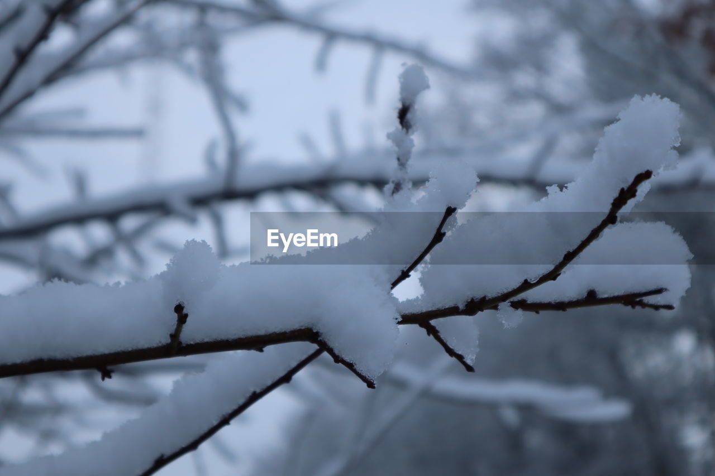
How far do you reckon the frost on twig @ <406, 123> is from the thin dark branch @ <548, 275>?
~11.9 centimeters

Give the true size of the frost on twig @ <406, 123> along its longest axis.
~7.6 centimeters

How long does the thin dark branch @ <548, 275> measure from end to end?
~14.7 centimeters

